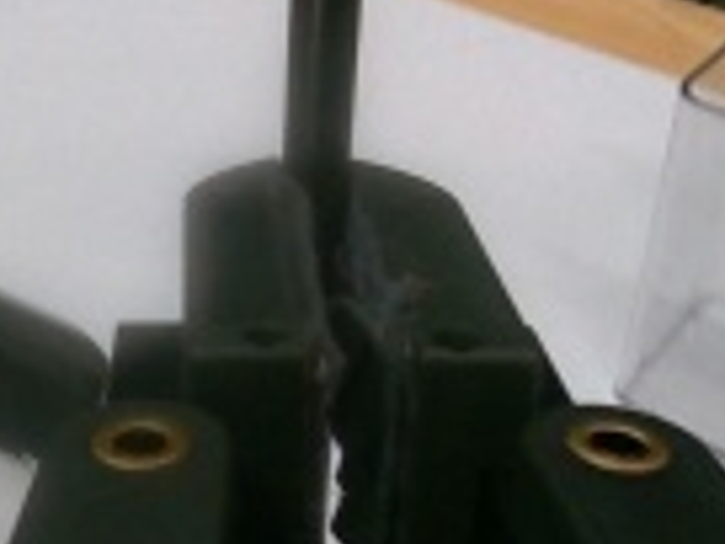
From the camera, how far is point <109, 482> in millimetres?
=> 65 mm
How far is point <679, 408> from where the picture was taken in millimetres?
=> 327 mm
In the actual world, point <343, 493> is how far from point <125, 66> in millimetres?
=> 407 mm
Check if point <525, 376> is closer to camera than point <125, 66>.
=> yes
Point <343, 493> and point <567, 136>: which is further from the camera?
=> point <567, 136>
How far into the scene is point <13, 472>, counting from the camera in millimetres?
=> 308 mm
Not the pixel distance, the real one: how far is point <679, 408> from point <567, 136> in millimetres?
=> 137 mm
